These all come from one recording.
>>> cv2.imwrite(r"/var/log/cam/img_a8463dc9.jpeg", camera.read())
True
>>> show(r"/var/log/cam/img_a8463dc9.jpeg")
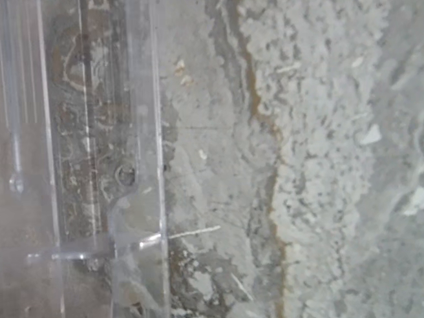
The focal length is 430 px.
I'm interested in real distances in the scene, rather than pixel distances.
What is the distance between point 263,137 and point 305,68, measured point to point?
0.020 m
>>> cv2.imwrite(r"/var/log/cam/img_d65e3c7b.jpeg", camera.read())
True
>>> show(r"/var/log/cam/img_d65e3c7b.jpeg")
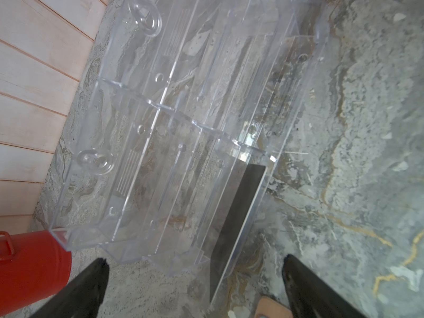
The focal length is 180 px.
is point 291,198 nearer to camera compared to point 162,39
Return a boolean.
True
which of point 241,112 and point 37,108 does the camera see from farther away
Point 37,108
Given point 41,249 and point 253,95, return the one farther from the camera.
Point 41,249
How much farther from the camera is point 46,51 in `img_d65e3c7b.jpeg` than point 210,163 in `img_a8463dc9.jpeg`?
0.142 m
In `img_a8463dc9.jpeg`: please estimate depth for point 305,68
0.129 m
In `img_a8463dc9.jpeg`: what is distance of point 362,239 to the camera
0.127 m
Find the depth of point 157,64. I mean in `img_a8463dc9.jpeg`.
0.135 m
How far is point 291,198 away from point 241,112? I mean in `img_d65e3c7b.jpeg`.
0.080 m
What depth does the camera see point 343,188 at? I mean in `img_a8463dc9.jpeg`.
0.128 m
